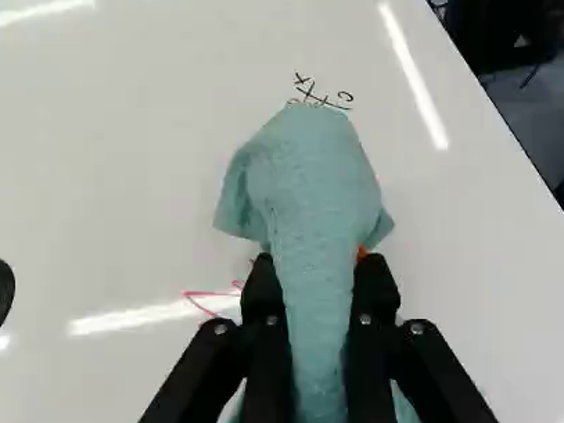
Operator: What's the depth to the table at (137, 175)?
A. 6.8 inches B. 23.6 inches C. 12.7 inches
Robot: C. 12.7 inches
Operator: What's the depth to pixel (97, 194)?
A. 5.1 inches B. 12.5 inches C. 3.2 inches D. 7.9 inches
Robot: B. 12.5 inches
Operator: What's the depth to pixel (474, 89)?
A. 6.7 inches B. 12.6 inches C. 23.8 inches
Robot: B. 12.6 inches
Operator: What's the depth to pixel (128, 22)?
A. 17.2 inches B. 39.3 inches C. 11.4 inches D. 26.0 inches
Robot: A. 17.2 inches
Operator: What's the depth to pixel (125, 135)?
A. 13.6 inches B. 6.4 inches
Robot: A. 13.6 inches
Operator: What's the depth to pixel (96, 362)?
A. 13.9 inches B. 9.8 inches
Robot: B. 9.8 inches
